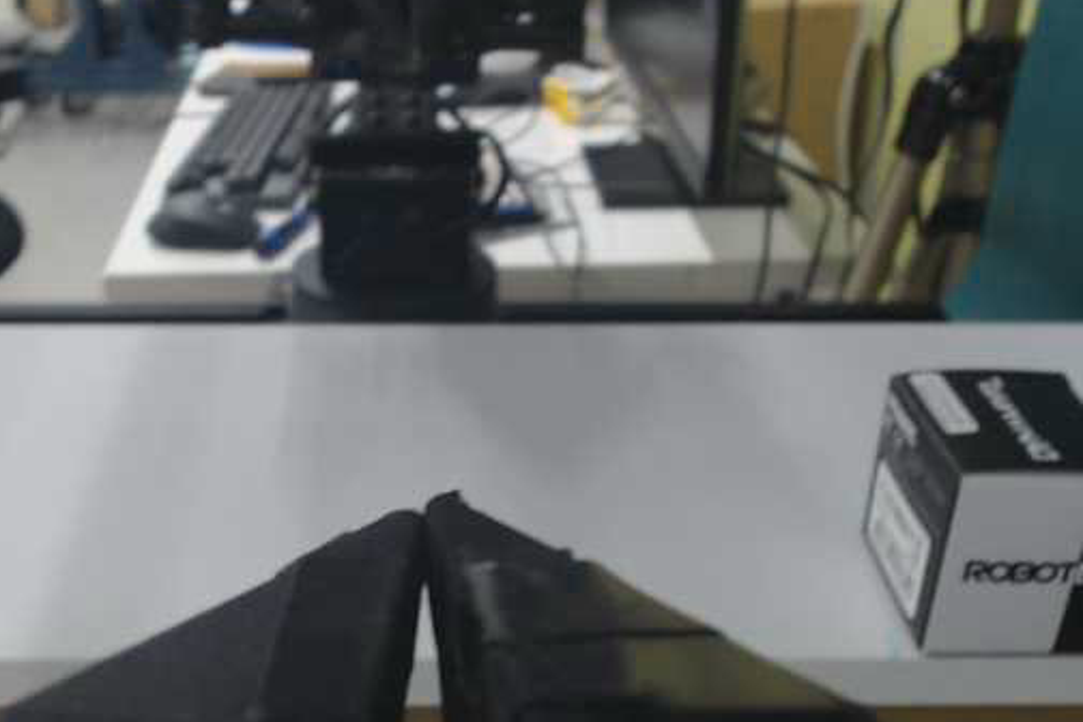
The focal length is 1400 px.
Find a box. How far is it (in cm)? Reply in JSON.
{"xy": [980, 510], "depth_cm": 34.6}
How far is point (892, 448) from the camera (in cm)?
38.9
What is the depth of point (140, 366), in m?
0.522
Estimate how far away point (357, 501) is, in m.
0.440
